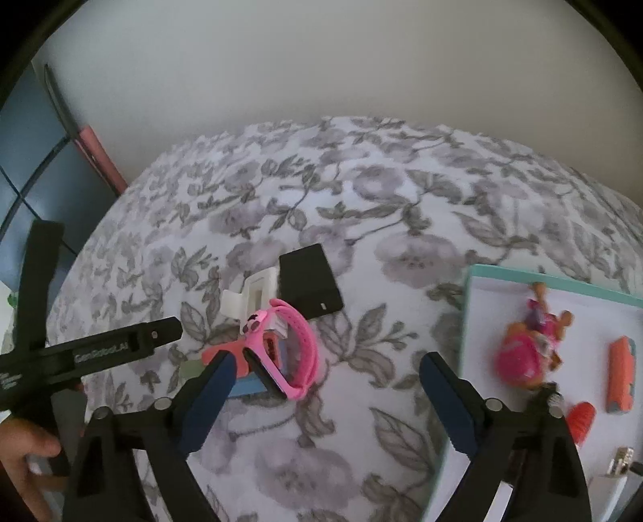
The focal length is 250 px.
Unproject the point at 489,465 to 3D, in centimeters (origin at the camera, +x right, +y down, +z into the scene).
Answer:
(4.4, 4.9, 4.1)

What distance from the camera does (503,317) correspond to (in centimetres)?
15.4

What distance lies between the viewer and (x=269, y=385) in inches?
5.73

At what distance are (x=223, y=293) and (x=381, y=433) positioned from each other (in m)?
0.16

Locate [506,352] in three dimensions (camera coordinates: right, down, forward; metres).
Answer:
(0.112, 0.043, 0.120)

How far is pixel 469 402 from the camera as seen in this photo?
0.07m

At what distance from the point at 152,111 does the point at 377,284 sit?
0.92 meters

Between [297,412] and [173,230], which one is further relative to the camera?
[173,230]

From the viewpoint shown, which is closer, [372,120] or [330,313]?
[330,313]

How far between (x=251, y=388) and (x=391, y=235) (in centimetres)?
17.3

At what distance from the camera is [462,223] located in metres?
0.21

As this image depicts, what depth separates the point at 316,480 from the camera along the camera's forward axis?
13.0 centimetres

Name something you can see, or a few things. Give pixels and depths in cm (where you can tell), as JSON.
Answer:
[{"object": "coral block", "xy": [241, 363]}, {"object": "black adapter", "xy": [310, 277], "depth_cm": 18.1}, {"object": "orange case", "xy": [621, 374]}]

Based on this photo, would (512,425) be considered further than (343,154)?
No

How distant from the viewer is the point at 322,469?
0.13 metres

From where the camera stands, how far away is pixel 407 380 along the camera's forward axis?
0.508 feet

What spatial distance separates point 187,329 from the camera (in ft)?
0.70

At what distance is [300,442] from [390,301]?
0.409ft
